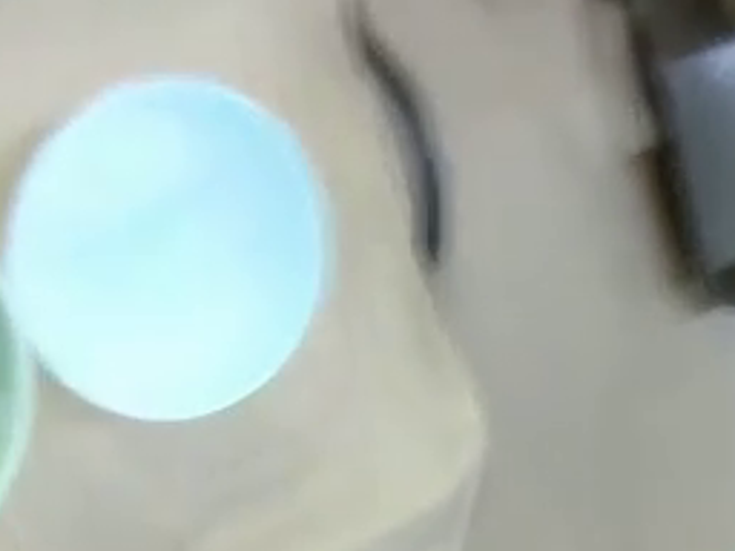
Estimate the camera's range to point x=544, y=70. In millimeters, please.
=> Somewhere near 517mm.
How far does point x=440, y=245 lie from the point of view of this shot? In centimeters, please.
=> Point x=440, y=245 sits about 44.6cm away.
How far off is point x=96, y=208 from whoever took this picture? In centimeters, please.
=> That's 34.0cm.
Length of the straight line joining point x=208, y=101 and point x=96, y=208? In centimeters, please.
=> roughly 5.4cm
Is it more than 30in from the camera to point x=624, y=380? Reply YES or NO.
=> NO
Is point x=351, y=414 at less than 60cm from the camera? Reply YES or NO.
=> YES
